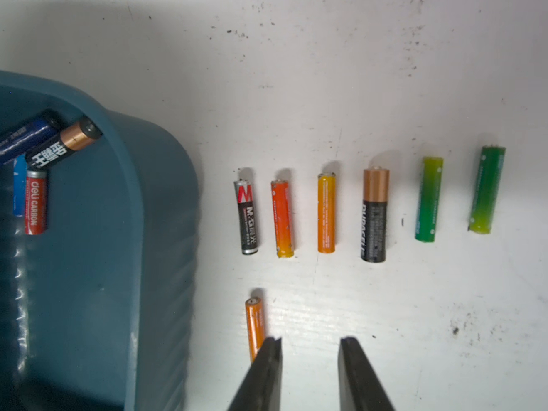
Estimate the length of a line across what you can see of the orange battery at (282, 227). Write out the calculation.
Real span ~ 4.3 cm
Opposite edges: (279, 179), (285, 257)
Span in pixels = sqrt((285 - 279)**2 + (257 - 179)**2) = 78 px
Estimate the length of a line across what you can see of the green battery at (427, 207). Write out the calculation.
Real span ~ 4.2 cm
Opposite edges: (424, 241), (433, 157)
Span in pixels = sqrt((433 - 424)**2 + (241 - 157)**2) = 84 px
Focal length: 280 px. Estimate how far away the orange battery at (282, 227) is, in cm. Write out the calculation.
Depth = focal length * real span / span in pixels = 280 * 4.3 / 78 = 15.4 cm
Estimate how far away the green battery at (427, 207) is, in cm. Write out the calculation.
Depth = focal length * real span / span in pixels = 280 * 4.2 / 84 = 14.0 cm
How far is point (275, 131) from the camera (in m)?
0.165
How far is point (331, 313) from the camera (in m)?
0.173
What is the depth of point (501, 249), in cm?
15.4
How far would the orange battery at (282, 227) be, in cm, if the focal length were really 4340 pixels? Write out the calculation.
Depth = focal length * real span / span in pixels = 4340 * 4.3 / 78 = 239.3 cm
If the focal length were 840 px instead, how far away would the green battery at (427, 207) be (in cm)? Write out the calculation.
Depth = focal length * real span / span in pixels = 840 * 4.2 / 84 = 42.0 cm
